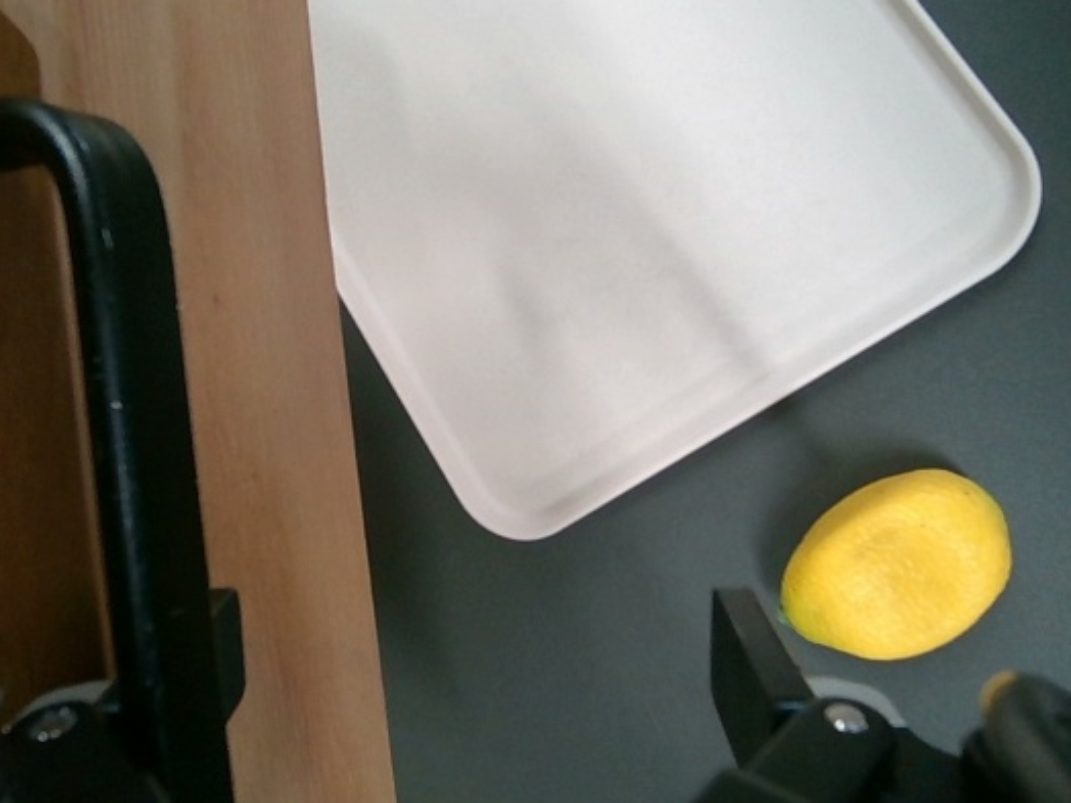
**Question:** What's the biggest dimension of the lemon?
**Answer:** 8.5 centimetres.

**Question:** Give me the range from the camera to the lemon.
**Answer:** 27.7 centimetres.

